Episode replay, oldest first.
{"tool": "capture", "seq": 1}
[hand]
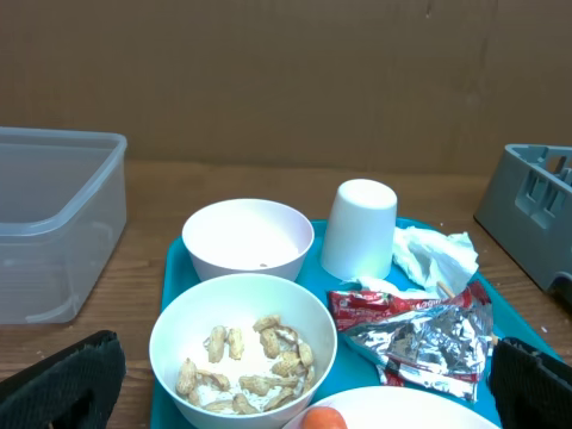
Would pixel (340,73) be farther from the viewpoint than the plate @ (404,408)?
yes
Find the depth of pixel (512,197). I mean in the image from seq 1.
approximately 444 millimeters
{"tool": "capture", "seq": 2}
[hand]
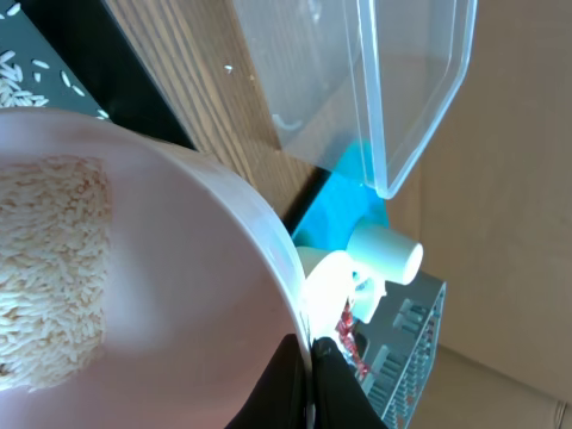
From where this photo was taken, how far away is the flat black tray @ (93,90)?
approximately 183 millimeters
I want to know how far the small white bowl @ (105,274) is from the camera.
approximately 125 millimeters
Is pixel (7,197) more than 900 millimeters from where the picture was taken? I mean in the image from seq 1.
no
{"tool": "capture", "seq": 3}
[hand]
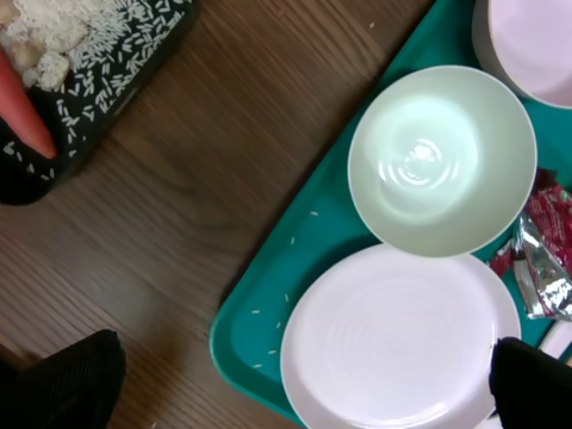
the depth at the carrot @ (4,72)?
approximately 241 millimeters
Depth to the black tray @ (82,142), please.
approximately 270 millimeters
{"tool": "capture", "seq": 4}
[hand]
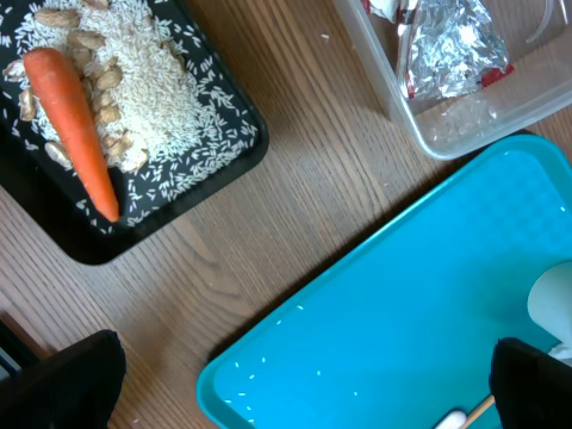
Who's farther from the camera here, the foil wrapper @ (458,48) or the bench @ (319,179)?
the bench
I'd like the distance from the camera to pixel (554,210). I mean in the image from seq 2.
approximately 612 millimeters
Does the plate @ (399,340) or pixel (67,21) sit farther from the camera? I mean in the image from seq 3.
the plate @ (399,340)
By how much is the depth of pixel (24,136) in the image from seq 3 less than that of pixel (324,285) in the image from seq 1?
115 millimeters
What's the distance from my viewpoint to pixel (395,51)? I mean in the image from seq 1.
approximately 543 millimeters
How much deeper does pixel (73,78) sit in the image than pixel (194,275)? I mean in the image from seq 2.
approximately 56 millimeters
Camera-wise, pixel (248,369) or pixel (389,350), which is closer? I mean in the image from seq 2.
pixel (248,369)
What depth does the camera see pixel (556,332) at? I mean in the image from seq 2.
approximately 845 millimeters
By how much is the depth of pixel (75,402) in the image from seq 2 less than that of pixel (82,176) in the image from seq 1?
295 millimeters
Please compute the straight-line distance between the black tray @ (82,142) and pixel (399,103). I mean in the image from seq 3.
approximately 216 millimeters
